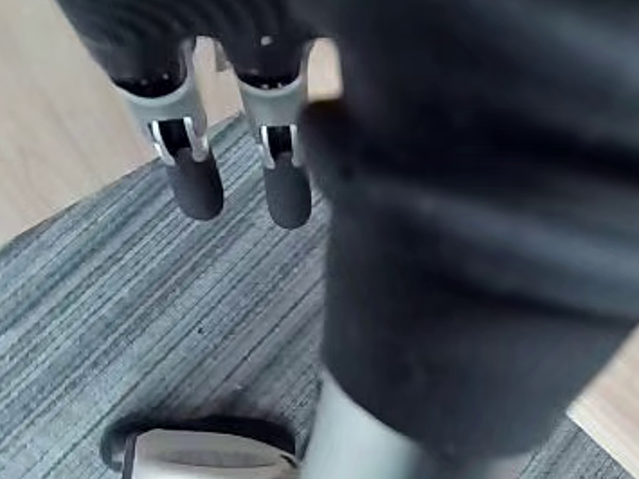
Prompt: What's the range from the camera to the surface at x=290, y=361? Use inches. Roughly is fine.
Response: About 23 inches.

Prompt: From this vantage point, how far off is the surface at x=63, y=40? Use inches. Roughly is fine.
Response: About 15 inches.

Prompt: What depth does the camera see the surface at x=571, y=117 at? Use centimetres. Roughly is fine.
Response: About 5 centimetres.

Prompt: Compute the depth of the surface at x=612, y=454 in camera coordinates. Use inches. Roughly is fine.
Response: About 23 inches.

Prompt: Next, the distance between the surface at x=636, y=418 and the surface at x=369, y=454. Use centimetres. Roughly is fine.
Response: About 61 centimetres.

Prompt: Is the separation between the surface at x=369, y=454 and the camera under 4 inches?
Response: Yes.

